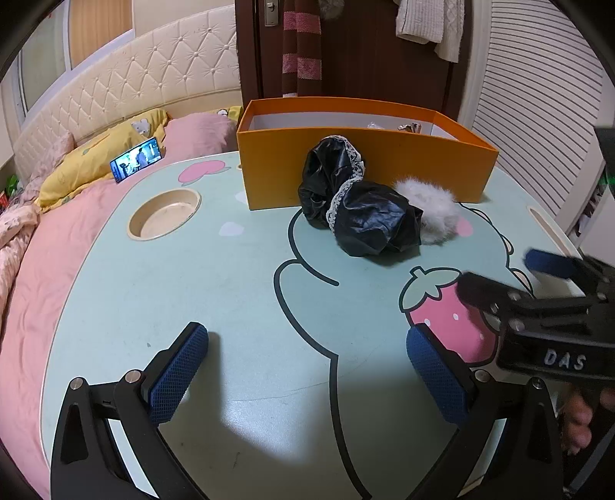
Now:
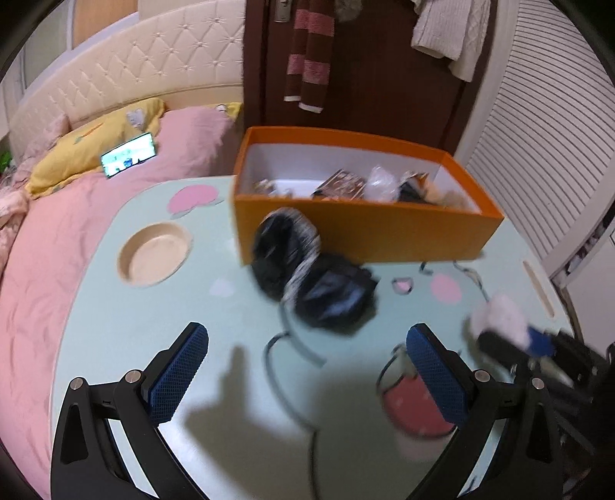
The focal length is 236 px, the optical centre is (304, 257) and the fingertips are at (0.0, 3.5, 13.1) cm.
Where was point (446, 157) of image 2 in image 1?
[437, 115]
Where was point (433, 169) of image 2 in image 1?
[426, 125]
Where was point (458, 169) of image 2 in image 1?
[449, 122]
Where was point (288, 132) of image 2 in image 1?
[287, 102]
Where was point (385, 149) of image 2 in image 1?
[378, 111]
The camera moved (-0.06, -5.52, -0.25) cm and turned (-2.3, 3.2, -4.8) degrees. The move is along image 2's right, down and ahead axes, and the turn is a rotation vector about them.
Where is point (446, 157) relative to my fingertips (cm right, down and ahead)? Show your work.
In image 1: (437, 115)
Lens distortion: too large to triangulate
Estimated depth ≈ 23.6 cm
Right of the camera ≈ 17.7 cm
Down from the camera ≈ -12.5 cm
Offset = (right, down, depth) − fingertips = (17.7, -12.5, 23.6) − (0.0, 3.5, 13.1) = (17.7, -16.0, 10.5) cm
Would the fingertips close on that exact spot? no
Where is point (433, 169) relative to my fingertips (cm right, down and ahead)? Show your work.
In image 1: (426, 125)
Lens distortion: too large to triangulate
Estimated depth ≈ 25.7 cm
Right of the camera ≈ 16.7 cm
Down from the camera ≈ -11.5 cm
Offset = (right, down, depth) − fingertips = (16.7, -11.5, 25.7) − (0.0, 3.5, 13.1) = (16.7, -15.0, 12.6) cm
Would the fingertips close on that exact spot? no
